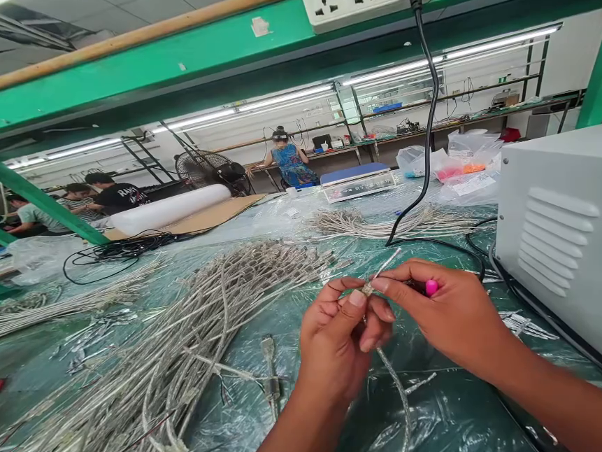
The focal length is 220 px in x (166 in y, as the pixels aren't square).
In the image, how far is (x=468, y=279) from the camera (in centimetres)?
13.8

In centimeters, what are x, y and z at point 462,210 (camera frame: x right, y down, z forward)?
(42.5, -5.6, 50.5)

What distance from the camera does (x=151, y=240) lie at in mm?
1077

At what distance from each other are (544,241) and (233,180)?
1.731 metres

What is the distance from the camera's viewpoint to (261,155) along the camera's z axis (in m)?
3.084

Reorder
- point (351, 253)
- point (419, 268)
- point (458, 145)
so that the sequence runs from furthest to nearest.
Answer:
1. point (458, 145)
2. point (351, 253)
3. point (419, 268)

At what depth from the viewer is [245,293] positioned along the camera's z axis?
1.523 ft

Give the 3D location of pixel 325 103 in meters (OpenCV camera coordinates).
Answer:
(0.401, -2.506, 3.488)

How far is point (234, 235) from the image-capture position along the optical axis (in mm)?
887

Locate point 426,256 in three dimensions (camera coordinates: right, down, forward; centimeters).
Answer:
(24.7, 8.0, 39.0)

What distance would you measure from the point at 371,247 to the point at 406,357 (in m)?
0.297

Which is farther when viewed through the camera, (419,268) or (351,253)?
(351,253)

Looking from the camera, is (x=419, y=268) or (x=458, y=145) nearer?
(x=419, y=268)

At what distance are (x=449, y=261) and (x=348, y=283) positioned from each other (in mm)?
268

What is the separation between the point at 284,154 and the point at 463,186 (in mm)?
2285

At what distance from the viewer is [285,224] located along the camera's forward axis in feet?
2.693

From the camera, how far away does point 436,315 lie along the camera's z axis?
0.467 feet

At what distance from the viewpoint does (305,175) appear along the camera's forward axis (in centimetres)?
273.9

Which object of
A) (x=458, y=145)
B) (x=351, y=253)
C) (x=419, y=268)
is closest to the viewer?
(x=419, y=268)

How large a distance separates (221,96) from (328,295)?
31.45 inches

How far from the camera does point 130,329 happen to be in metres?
0.536

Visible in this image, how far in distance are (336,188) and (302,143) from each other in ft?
8.532
